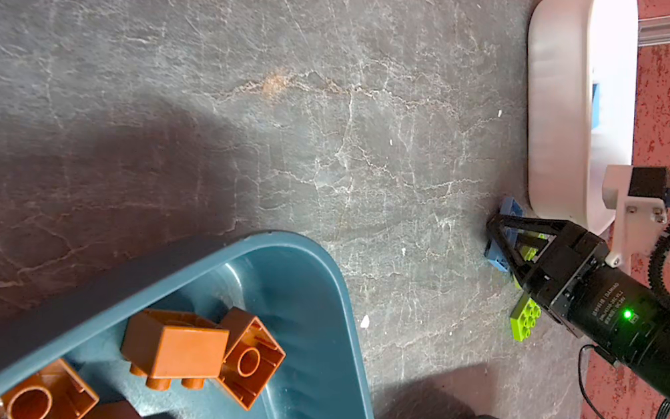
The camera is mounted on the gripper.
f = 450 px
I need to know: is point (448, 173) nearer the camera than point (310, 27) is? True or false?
false

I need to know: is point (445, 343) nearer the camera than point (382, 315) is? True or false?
false

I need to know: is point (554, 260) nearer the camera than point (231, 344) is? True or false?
false

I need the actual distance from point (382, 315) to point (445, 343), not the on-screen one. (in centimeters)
about 10.3cm

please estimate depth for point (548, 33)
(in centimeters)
about 43.4cm

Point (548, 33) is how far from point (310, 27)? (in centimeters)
about 29.0cm

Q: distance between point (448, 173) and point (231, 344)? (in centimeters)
about 23.8cm

